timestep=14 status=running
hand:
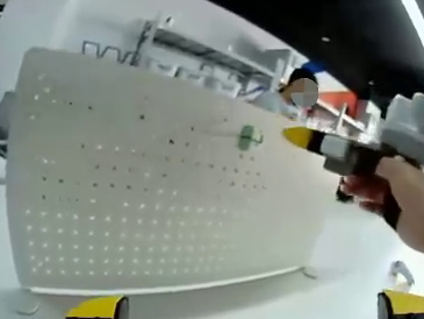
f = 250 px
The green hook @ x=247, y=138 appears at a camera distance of 424 mm.
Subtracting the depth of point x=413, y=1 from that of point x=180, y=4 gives 1352 mm.
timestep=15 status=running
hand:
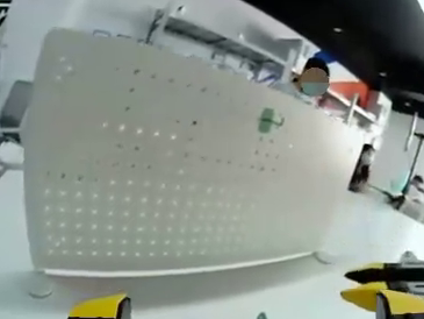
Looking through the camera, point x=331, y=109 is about 3620 mm away.
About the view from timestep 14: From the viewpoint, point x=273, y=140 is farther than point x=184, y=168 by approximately 69 mm.
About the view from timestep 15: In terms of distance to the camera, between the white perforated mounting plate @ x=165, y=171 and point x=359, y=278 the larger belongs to the white perforated mounting plate @ x=165, y=171.
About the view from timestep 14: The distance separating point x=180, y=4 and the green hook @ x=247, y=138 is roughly 2822 mm.
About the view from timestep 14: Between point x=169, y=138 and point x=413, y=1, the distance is 2229 mm.
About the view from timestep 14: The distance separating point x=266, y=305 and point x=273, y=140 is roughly 341 mm.
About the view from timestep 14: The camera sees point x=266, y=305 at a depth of 442 mm.
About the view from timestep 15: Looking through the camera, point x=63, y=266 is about 332 mm away.
